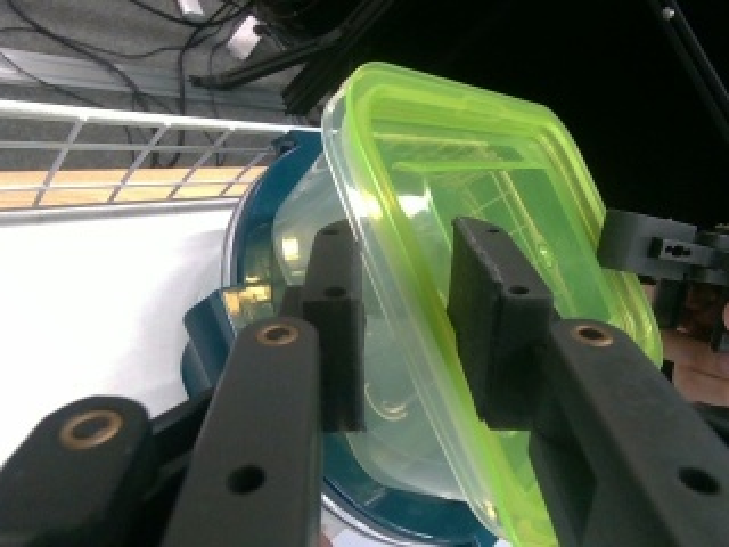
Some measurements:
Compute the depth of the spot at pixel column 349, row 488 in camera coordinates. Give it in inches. Roughly 5.3 inches.
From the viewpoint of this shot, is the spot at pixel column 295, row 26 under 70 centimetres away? No.
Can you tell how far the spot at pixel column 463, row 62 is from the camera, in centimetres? Roughly 131.1 centimetres.
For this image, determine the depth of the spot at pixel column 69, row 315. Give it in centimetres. Roughly 16.6 centimetres.
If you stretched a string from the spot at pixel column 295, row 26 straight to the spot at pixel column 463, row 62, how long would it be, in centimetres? Roughly 50.2 centimetres.
